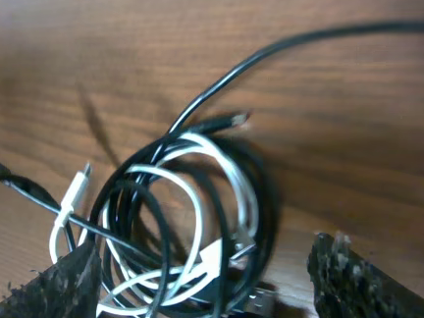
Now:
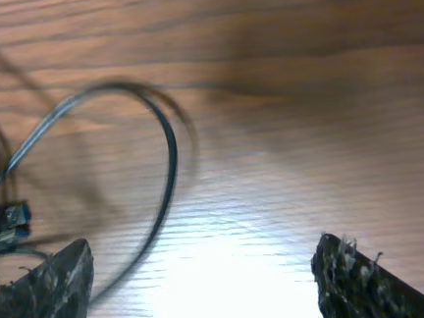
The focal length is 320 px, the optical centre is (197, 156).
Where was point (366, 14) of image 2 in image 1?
out of view
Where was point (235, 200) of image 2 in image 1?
out of view
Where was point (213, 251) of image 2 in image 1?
out of view
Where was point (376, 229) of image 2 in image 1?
out of view
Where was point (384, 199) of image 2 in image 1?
out of view
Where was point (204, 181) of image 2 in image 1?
out of view
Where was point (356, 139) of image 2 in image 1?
out of view
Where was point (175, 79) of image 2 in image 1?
out of view
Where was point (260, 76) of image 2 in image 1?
out of view
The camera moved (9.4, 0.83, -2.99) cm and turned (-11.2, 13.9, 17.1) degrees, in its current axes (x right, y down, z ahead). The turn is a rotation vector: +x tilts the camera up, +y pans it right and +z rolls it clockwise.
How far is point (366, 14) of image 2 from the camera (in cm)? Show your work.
Same point in image 1: out of view, so can't triangulate
Depth by eye ≈ 16.1 cm
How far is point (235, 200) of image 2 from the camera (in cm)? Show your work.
Same point in image 1: out of view, so can't triangulate
Depth by eye ≈ 17.9 cm
